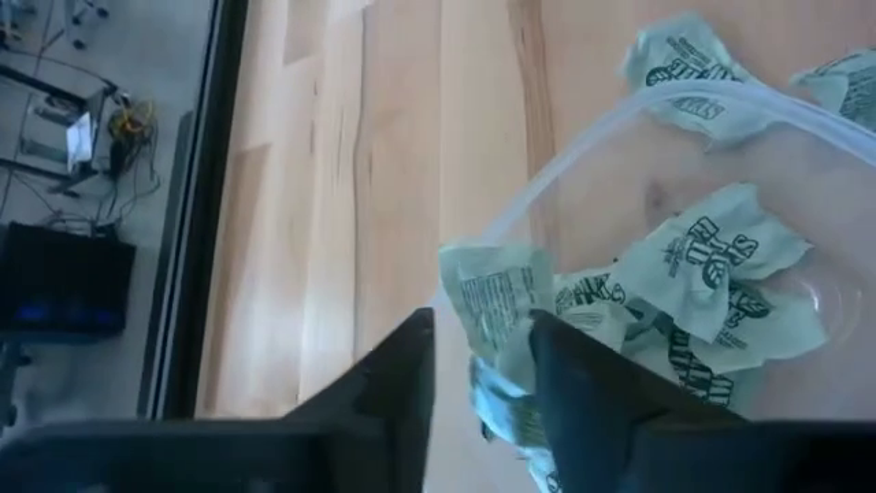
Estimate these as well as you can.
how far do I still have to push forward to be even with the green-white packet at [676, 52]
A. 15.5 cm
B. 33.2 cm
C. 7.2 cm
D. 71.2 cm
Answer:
C
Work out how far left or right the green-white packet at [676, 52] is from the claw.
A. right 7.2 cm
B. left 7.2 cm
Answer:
A
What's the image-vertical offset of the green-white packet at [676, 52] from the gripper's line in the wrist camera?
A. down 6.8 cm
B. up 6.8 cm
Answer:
B
